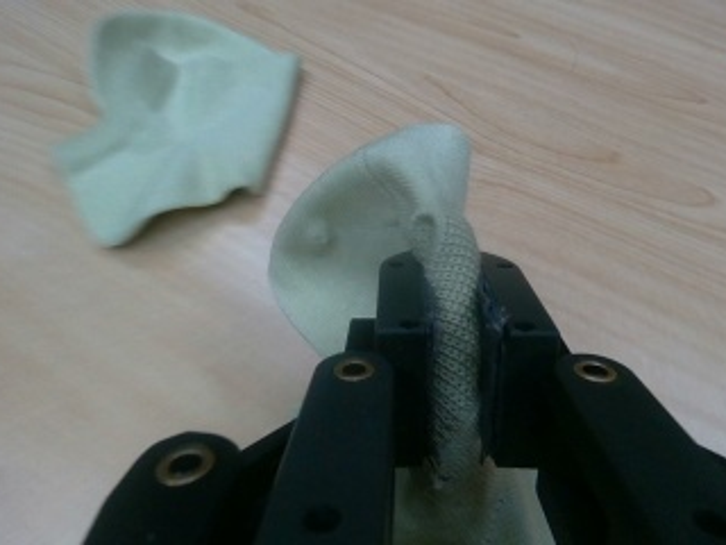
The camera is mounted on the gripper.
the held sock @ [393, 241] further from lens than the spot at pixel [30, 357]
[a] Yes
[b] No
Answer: [b] No
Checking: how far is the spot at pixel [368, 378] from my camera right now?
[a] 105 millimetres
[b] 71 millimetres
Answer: [b] 71 millimetres
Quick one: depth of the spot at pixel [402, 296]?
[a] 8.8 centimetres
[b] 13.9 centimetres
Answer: [a] 8.8 centimetres
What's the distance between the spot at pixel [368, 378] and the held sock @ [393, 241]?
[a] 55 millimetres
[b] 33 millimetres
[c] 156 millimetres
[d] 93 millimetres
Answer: [a] 55 millimetres
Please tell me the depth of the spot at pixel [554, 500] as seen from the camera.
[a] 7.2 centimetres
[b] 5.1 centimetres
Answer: [a] 7.2 centimetres
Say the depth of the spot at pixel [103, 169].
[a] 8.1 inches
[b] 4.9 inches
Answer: [a] 8.1 inches
